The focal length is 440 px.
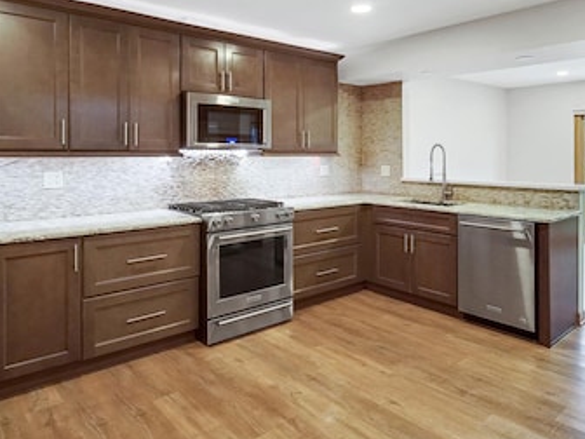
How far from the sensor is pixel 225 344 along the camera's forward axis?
3413 millimetres

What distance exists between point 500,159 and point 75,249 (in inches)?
263

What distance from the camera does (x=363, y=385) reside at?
2750mm

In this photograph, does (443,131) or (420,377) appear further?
(443,131)

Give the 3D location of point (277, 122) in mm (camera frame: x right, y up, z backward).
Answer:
(-124, 940, -4149)

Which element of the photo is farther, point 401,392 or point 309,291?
point 309,291

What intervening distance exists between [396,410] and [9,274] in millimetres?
2303

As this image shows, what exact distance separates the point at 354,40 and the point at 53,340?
3.45 metres

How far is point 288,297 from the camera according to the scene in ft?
12.4

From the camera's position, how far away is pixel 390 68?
13.9 feet

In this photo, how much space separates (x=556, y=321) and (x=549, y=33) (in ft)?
6.91

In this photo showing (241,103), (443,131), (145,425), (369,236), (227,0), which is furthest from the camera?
(443,131)

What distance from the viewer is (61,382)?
2.95 meters

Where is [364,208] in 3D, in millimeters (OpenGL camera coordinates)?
(754, 136, -4450)

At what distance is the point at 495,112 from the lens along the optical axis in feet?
22.9

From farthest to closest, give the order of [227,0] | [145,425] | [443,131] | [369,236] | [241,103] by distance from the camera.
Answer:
[443,131], [369,236], [241,103], [227,0], [145,425]

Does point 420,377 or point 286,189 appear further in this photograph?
point 286,189

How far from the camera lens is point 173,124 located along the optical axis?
11.5ft

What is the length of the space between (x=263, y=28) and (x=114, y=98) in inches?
57.0

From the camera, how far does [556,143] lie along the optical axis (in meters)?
6.67

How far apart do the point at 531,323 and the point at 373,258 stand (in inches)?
62.9

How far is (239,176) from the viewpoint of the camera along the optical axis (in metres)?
4.28

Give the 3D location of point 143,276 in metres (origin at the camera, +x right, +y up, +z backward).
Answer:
(-1.00, -0.36, -3.14)
